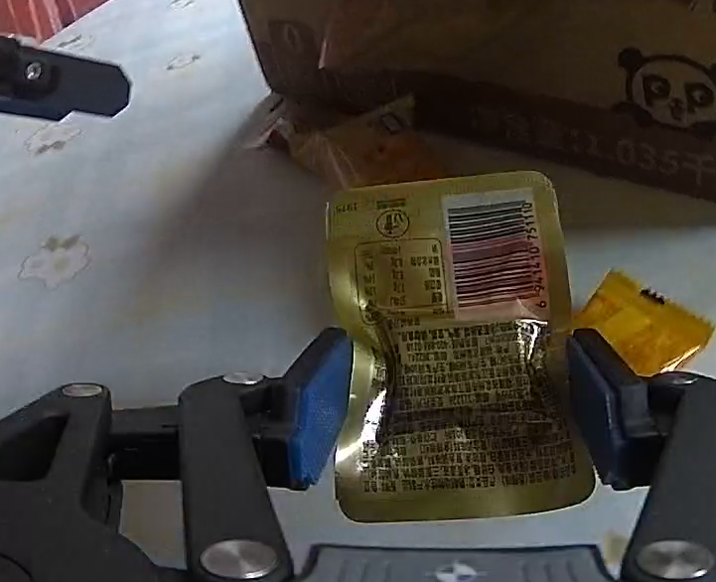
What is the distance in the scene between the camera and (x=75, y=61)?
0.737ft

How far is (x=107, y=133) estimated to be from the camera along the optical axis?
43.5cm

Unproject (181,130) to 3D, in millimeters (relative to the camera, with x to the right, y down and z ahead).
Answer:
(-103, -89, 413)

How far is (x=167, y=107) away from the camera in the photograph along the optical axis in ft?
1.434

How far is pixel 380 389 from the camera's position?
0.456 ft

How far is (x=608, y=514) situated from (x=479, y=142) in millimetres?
198

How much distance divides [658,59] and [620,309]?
3.63 inches

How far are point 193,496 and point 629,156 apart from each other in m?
0.255

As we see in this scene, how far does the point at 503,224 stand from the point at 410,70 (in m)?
0.204

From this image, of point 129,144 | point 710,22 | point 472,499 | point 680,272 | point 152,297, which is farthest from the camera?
point 129,144

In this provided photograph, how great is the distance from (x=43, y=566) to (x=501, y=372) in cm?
9.3

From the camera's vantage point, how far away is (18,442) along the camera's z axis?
0.085m

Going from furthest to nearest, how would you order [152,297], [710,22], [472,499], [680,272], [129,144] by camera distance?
[129,144]
[152,297]
[680,272]
[710,22]
[472,499]

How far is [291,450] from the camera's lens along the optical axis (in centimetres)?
9.8

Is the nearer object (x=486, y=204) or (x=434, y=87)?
(x=486, y=204)

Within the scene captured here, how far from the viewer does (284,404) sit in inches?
4.09

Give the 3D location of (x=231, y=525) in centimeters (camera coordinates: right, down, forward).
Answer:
(-1.2, 2.3, 6.9)

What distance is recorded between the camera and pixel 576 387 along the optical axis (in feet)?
0.395

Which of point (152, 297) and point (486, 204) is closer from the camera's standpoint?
point (486, 204)

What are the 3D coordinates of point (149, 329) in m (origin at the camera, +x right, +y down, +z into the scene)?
(-0.088, 0.018, 0.305)

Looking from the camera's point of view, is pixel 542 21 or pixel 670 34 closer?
pixel 670 34

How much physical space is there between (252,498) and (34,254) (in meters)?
0.333

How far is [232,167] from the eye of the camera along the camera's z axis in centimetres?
37.3
